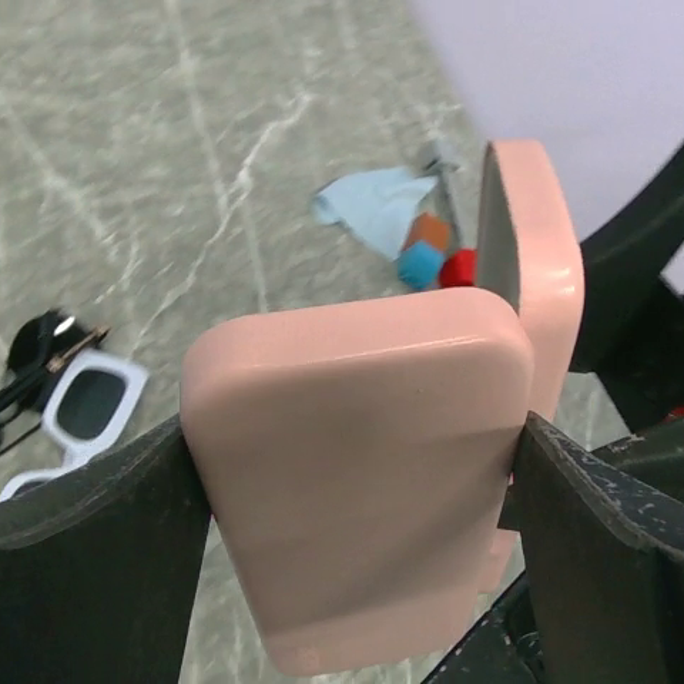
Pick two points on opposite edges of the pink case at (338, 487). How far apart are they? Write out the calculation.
True size ~ 6.5 cm
Endpoints: (213, 504), (511, 464)
Size in pixels = sqrt((511 - 213)**2 + (504 - 464)**2) = 301 px
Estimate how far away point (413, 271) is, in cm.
60.2
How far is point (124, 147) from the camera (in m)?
0.47
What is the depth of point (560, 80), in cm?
73.3
